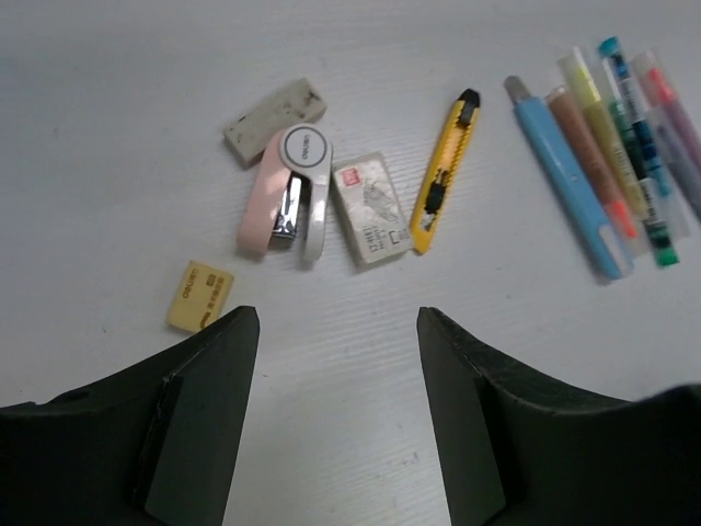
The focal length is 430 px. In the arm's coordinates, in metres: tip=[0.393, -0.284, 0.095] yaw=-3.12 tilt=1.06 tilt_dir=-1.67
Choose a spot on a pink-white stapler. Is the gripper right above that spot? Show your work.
Pink-white stapler: at (300, 150)
Where the gripper would land: (310, 323)
Offset right in the image ~ -0.009 m
Offset up in the image ~ 0.084 m
Image right, in the arm's axes = (cos(yaw), sin(yaw)) = (cos(-3.12), sin(-3.12)) = (-1.000, -0.022)
Image up, in the arm's axes = (-sin(yaw), cos(yaw)) = (0.022, -1.000)
Move = offset right * image right + offset up * image up = -0.009 * (-1.000, -0.022) + 0.084 * (0.022, -1.000) = (0.011, -0.084) m
Goal = tip + move = (0.393, -0.284) + (0.011, -0.084) = (0.404, -0.368) m
Length of the move = sqrt(0.011**2 + (-0.084)**2) = 0.085 m
Lined up (within 0.02 m)? 0.085 >= 0.02, so no
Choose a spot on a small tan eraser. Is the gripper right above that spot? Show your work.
Small tan eraser: at (205, 285)
Where the gripper would land: (310, 323)
Offset right in the image ~ -0.054 m
Offset up in the image ~ 0.018 m
Image right, in the arm's axes = (cos(yaw), sin(yaw)) = (cos(-3.12), sin(-3.12)) = (-1.000, -0.022)
Image up, in the arm's axes = (-sin(yaw), cos(yaw)) = (0.022, -1.000)
Move = offset right * image right + offset up * image up = -0.054 * (-1.000, -0.022) + 0.018 * (0.022, -1.000) = (0.054, -0.017) m
Goal = tip + move = (0.393, -0.284) + (0.054, -0.017) = (0.447, -0.301) m
Length of the move = sqrt(0.054**2 + (-0.017)**2) = 0.057 m
Lined up (within 0.02 m)? 0.057 >= 0.02, so no
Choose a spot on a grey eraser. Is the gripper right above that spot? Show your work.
Grey eraser: at (296, 103)
Where the gripper would land: (310, 323)
Offset right in the image ~ -0.010 m
Offset up in the image ~ 0.117 m
Image right, in the arm's axes = (cos(yaw), sin(yaw)) = (cos(-3.12), sin(-3.12)) = (-1.000, -0.022)
Image up, in the arm's axes = (-sin(yaw), cos(yaw)) = (0.022, -1.000)
Move = offset right * image right + offset up * image up = -0.010 * (-1.000, -0.022) + 0.117 * (0.022, -1.000) = (0.013, -0.117) m
Goal = tip + move = (0.393, -0.284) + (0.013, -0.117) = (0.406, -0.401) m
Length of the move = sqrt(0.013**2 + (-0.117)**2) = 0.118 m
Lined up (within 0.02 m)? 0.118 >= 0.02, so no
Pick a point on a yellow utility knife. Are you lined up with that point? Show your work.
Yellow utility knife: at (456, 136)
Where the gripper would land: (310, 323)
Offset right in the image ~ 0.084 m
Offset up in the image ~ 0.110 m
Image right, in the arm's axes = (cos(yaw), sin(yaw)) = (cos(-3.12), sin(-3.12)) = (-1.000, -0.022)
Image up, in the arm's axes = (-sin(yaw), cos(yaw)) = (0.022, -1.000)
Move = offset right * image right + offset up * image up = 0.084 * (-1.000, -0.022) + 0.110 * (0.022, -1.000) = (-0.082, -0.112) m
Goal = tip + move = (0.393, -0.284) + (-0.082, -0.112) = (0.311, -0.396) m
Length of the move = sqrt((-0.082)**2 + (-0.112)**2) = 0.139 m
Lined up (within 0.02 m)? 0.139 >= 0.02, so no
